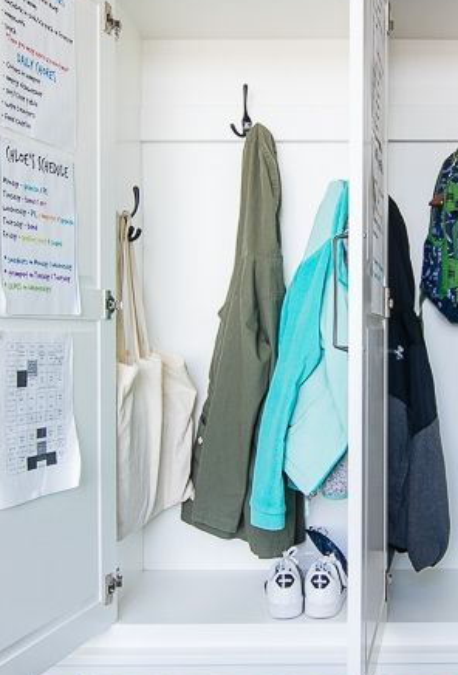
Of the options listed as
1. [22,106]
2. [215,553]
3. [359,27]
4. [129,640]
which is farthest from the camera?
[215,553]

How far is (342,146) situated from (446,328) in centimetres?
55

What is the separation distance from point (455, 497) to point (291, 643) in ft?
2.05

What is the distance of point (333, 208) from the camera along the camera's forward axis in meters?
1.76

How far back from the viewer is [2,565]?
138cm

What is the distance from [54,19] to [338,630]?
1348 millimetres

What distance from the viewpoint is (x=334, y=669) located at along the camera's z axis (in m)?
1.60

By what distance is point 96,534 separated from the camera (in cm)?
165

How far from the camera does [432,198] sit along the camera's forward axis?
190 cm

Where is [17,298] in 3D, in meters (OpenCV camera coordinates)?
(-0.36, -0.07, 1.38)

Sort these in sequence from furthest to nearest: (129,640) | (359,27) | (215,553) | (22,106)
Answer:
(215,553)
(129,640)
(22,106)
(359,27)

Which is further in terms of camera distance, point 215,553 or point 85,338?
point 215,553

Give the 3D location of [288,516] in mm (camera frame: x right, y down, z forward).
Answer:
(146, 422, 1835)

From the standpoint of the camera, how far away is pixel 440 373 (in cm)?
197

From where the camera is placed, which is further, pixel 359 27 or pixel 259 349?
pixel 259 349

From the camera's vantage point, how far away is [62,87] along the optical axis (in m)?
1.48

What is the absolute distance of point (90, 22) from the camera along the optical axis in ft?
5.09

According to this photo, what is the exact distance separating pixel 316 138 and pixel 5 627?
4.26 feet

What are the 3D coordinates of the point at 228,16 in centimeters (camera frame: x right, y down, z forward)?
(0, -76, 178)

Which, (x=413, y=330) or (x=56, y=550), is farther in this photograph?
(x=413, y=330)

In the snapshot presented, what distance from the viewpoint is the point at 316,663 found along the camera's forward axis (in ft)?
5.27

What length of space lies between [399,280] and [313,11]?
67cm

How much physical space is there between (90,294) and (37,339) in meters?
0.19
